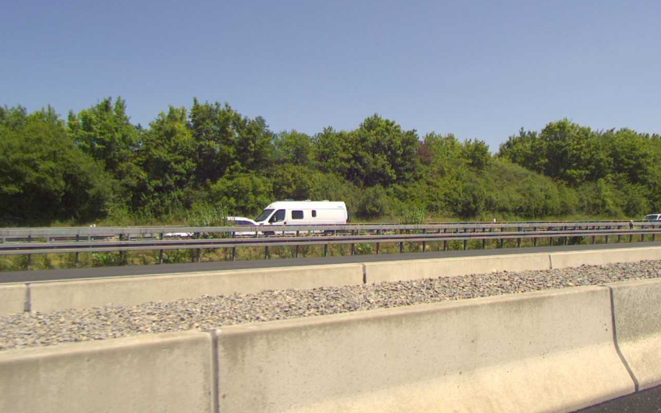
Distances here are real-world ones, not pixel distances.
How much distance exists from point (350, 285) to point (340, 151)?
52.1 m

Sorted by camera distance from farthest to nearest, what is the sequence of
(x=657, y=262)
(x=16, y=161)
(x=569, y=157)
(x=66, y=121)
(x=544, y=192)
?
(x=569, y=157)
(x=544, y=192)
(x=66, y=121)
(x=16, y=161)
(x=657, y=262)

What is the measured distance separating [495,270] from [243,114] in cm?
4630

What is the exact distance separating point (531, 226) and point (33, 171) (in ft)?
127

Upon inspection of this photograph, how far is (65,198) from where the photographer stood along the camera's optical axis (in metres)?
46.2

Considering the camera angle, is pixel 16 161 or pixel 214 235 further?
pixel 16 161

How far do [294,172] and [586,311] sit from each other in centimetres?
5001

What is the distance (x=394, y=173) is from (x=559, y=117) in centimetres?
2991

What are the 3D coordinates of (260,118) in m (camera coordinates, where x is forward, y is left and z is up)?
(55.26, 7.64, 9.19)

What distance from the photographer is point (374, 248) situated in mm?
22504

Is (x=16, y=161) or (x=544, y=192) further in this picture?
(x=544, y=192)

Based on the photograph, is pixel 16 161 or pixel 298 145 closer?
pixel 16 161

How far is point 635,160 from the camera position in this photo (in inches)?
2943

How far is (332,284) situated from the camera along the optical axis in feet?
18.1

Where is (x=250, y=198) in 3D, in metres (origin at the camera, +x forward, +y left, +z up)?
(51.08, 8.03, 0.71)

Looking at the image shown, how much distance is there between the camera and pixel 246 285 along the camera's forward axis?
5344mm

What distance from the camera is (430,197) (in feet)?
192

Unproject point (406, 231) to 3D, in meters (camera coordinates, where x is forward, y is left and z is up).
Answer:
(22.90, -3.40, -1.05)

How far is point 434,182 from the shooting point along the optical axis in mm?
60292

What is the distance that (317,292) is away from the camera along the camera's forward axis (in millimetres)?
4968

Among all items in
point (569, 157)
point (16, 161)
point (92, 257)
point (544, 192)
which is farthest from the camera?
point (569, 157)

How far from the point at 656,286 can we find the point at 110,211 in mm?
47042

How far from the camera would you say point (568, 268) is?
7.09 meters
